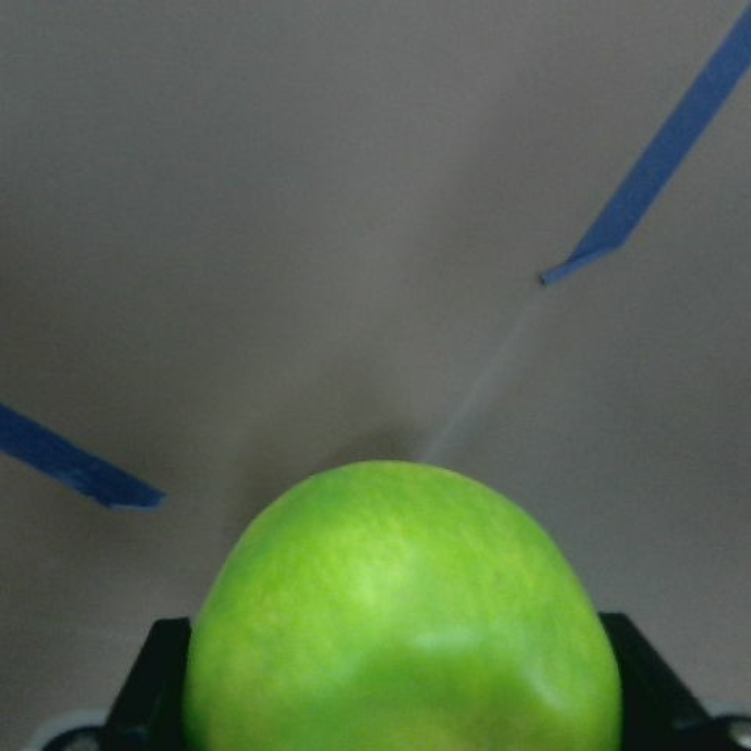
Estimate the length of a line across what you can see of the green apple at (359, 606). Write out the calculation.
Physical size ≈ 7.1 cm
Endpoints: (204, 606), (592, 606)
Size in pixels = 592 - 204 = 388 px
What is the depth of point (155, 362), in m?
0.173
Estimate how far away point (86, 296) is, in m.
0.168
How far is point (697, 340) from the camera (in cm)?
19.1
